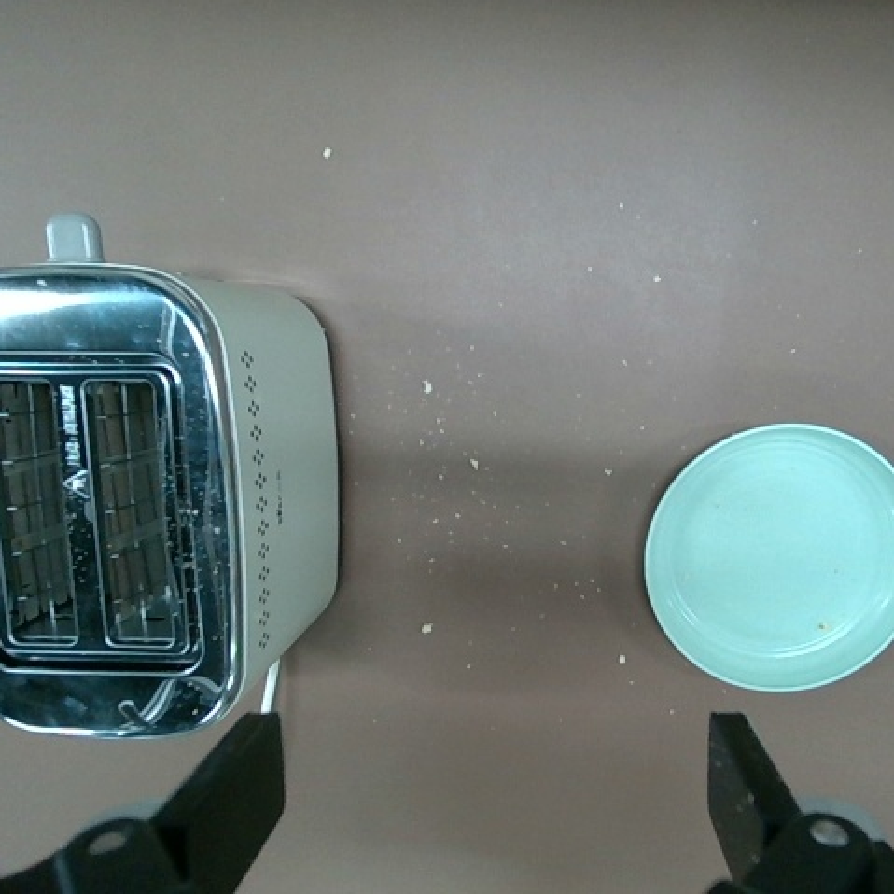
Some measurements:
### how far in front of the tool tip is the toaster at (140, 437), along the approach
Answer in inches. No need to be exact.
About 9in

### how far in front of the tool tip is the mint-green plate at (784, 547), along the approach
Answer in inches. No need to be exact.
About 14in

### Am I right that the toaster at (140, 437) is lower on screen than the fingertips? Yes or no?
No

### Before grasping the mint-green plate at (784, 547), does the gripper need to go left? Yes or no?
No

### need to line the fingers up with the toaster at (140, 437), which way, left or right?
Left

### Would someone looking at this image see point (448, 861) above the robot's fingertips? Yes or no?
No

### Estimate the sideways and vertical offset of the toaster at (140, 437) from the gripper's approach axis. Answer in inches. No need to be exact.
8in left / 2in up

